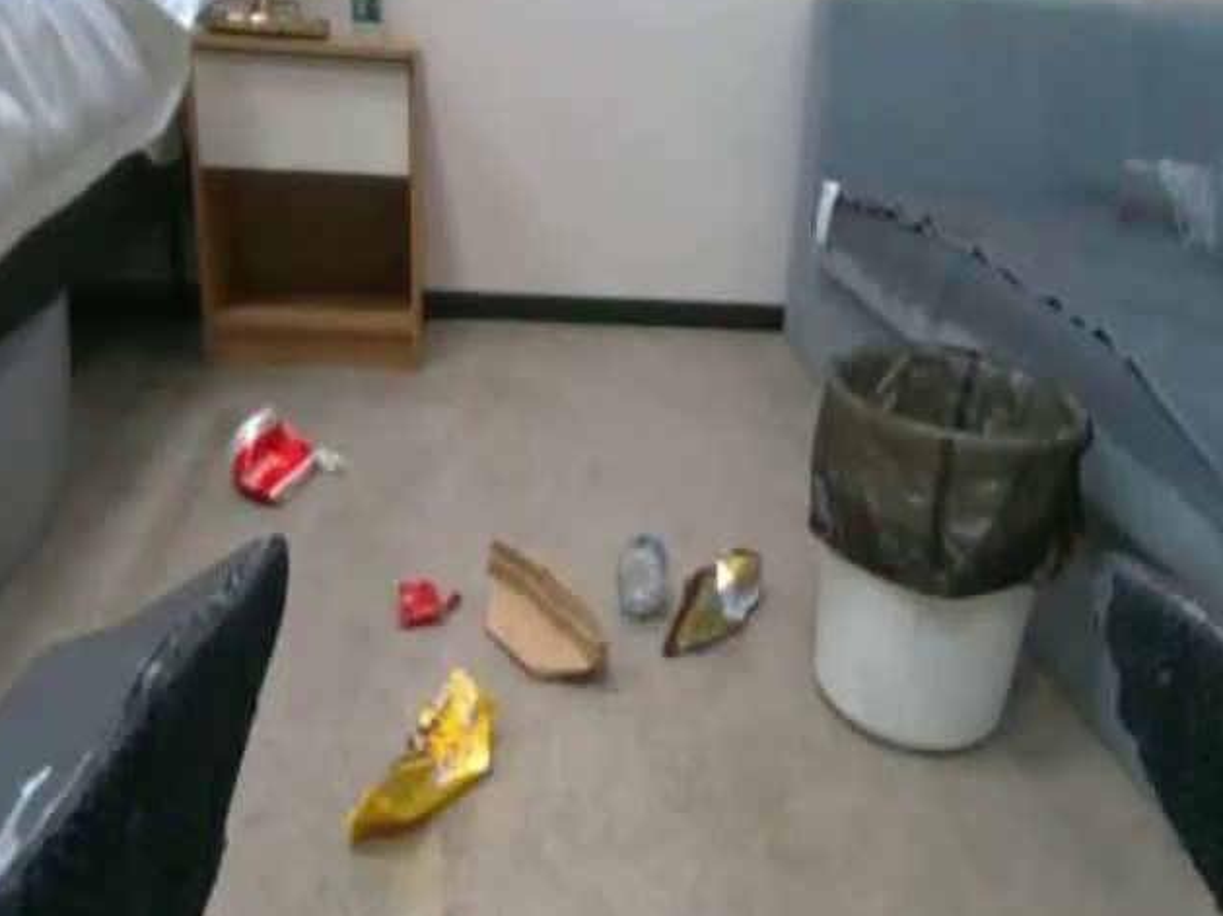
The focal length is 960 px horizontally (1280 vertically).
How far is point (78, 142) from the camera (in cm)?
119.7
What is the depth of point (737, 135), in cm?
203.4
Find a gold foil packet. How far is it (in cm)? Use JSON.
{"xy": [446, 759], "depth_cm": 86.7}
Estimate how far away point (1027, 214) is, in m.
1.590
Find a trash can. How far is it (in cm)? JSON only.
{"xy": [943, 448], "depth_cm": 84.1}
